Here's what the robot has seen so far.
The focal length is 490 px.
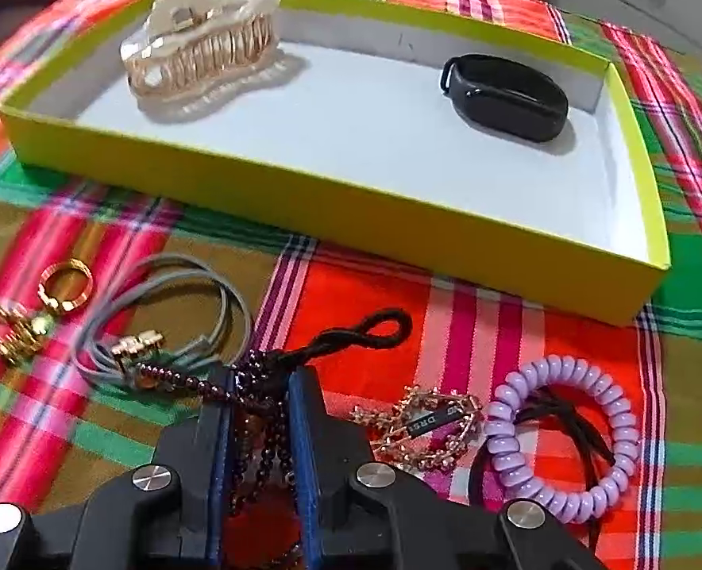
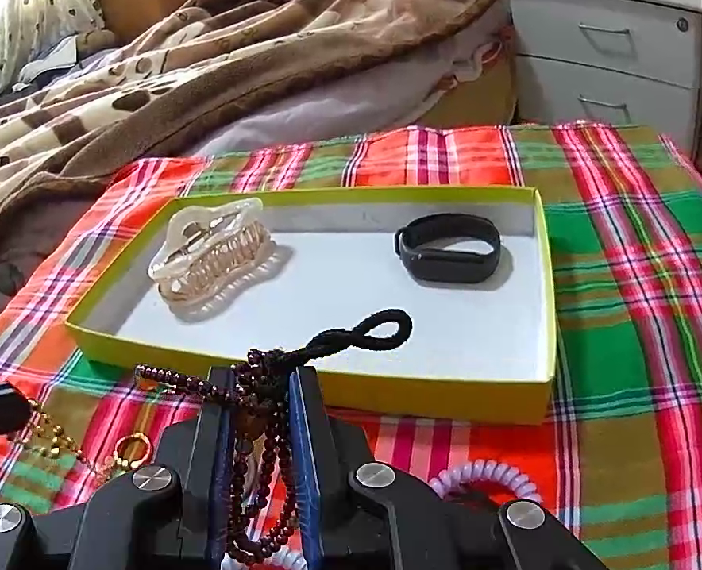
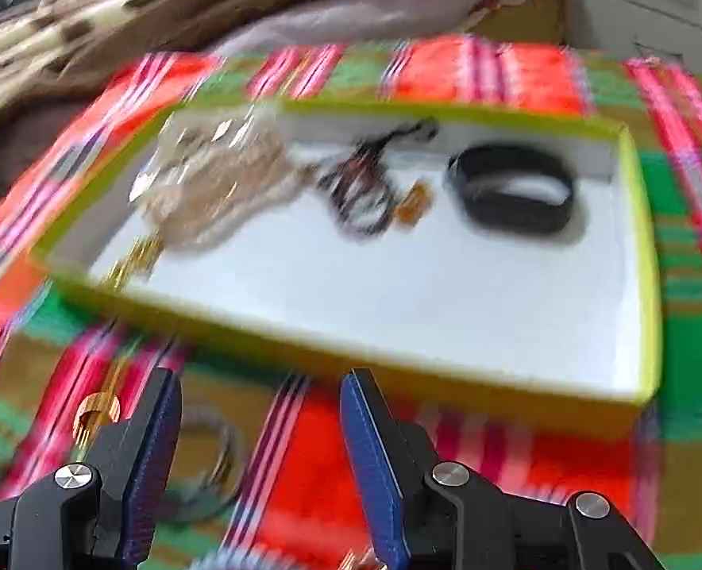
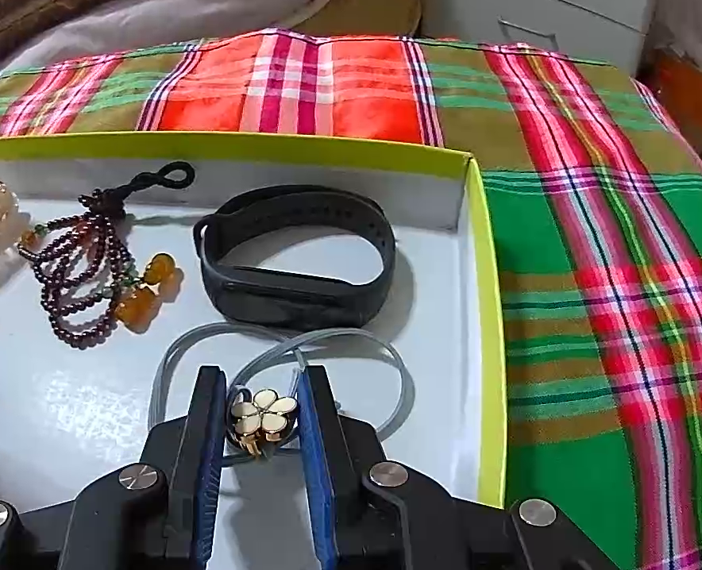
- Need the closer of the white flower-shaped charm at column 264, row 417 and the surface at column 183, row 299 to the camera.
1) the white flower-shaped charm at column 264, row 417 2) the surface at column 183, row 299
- 1
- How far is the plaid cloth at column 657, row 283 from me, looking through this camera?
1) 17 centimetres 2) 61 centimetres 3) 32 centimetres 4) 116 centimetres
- 1
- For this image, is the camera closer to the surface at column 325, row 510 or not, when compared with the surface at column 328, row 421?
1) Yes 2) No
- 1
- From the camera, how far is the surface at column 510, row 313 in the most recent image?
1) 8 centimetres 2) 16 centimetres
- 2
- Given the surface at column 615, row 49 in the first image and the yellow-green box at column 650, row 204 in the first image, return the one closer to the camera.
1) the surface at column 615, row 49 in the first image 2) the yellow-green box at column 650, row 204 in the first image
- 2
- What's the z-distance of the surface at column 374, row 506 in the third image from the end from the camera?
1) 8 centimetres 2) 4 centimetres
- 1
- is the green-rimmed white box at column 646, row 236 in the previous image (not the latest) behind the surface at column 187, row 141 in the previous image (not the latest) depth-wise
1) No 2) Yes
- 1
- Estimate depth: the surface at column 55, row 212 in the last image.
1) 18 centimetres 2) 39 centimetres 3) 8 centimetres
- 1
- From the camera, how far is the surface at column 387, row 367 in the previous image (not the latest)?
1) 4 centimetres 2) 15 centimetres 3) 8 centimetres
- 2
